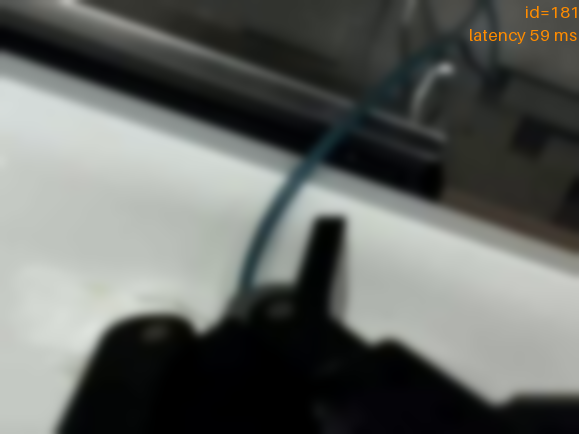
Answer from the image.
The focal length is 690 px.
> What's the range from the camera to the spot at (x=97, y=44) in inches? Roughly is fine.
18 in.
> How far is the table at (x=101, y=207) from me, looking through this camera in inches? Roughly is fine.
18 in.
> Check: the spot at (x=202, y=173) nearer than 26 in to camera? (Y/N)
Y.
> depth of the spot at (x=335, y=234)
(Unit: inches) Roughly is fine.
6 in.
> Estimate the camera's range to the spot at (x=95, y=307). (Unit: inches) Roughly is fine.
19 in.
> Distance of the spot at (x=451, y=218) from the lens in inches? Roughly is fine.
17 in.
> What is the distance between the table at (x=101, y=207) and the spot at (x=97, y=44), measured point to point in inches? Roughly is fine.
4 in.
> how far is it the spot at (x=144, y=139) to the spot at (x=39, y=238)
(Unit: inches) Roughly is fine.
4 in.
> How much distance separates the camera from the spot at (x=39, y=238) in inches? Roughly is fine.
18 in.
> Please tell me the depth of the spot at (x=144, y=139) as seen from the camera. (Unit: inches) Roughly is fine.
17 in.
